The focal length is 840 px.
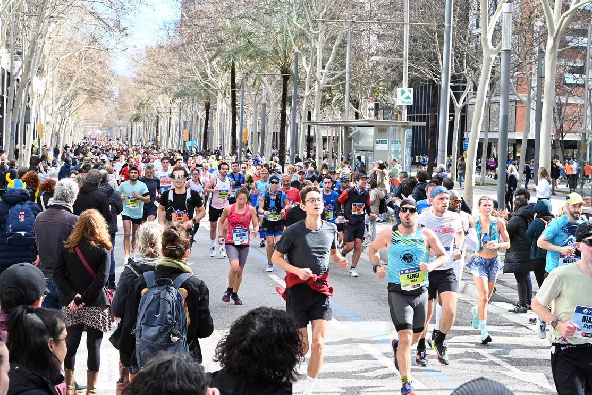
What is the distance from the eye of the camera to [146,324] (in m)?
5.17

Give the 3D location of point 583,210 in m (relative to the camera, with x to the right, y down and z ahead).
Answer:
(7.50, 0.33, 22.07)

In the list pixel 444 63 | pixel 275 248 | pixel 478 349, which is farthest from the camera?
pixel 444 63

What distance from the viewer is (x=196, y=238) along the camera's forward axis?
64.2 feet

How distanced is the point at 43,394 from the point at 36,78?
70744mm

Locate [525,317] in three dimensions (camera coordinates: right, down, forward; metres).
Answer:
(2.98, 1.56, 10.99)

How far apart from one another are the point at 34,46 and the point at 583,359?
30.3 metres

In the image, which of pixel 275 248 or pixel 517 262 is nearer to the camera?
pixel 275 248

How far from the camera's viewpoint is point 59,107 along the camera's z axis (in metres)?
71.5

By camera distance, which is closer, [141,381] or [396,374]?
[141,381]

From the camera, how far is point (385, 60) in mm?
49032

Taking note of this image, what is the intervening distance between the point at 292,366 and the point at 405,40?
29.2 metres

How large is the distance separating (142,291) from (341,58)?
48713 millimetres

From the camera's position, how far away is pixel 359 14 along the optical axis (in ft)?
125

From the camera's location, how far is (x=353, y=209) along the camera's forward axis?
47.4 feet

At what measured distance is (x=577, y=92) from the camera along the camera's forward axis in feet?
225

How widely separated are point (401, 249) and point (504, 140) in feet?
31.2

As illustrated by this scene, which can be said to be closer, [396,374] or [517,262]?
[396,374]

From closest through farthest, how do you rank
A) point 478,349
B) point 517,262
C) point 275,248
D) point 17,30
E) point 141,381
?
point 141,381 < point 275,248 < point 478,349 < point 517,262 < point 17,30

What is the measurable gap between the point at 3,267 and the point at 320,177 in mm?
14342

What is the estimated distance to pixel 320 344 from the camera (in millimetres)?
6925

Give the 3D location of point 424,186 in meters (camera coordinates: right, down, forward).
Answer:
(2.27, -0.19, 14.92)

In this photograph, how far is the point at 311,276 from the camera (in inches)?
274
